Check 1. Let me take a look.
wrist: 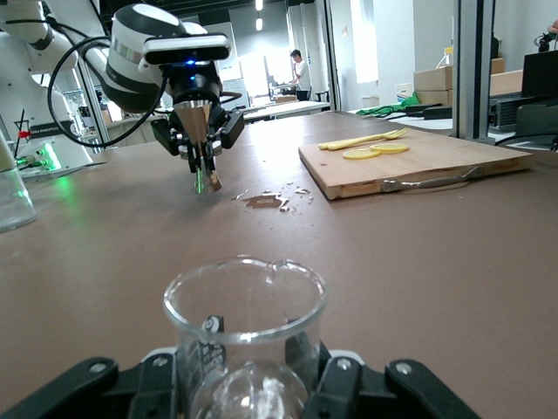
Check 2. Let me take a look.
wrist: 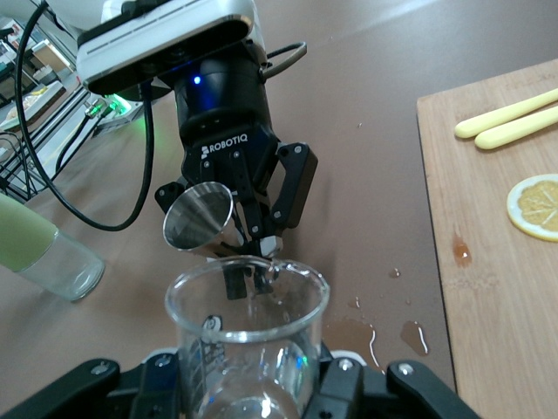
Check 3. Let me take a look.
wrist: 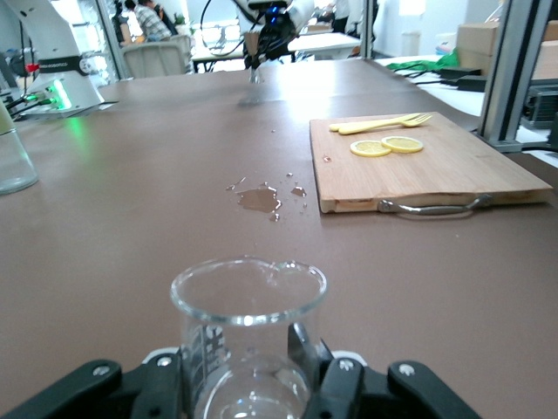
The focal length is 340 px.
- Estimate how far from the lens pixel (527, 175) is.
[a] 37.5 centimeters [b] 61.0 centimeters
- [a]
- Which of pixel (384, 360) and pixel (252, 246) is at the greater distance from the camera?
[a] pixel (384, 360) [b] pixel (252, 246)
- [b]
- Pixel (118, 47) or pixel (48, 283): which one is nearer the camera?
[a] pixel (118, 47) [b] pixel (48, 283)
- [b]
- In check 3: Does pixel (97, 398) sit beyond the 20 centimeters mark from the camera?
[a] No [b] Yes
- [a]
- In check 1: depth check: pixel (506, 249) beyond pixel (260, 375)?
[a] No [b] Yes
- [b]
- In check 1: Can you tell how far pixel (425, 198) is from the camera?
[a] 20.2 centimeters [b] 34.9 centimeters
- [b]
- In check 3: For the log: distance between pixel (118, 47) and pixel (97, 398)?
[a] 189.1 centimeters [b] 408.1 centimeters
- [a]
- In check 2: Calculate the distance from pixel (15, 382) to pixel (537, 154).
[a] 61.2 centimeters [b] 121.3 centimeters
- [a]
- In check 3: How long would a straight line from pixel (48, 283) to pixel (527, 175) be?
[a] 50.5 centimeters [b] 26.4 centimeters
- [a]
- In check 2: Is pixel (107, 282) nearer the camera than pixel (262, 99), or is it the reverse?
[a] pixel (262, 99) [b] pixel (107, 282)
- [a]
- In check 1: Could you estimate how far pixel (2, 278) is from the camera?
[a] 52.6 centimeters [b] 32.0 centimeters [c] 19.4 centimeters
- [b]
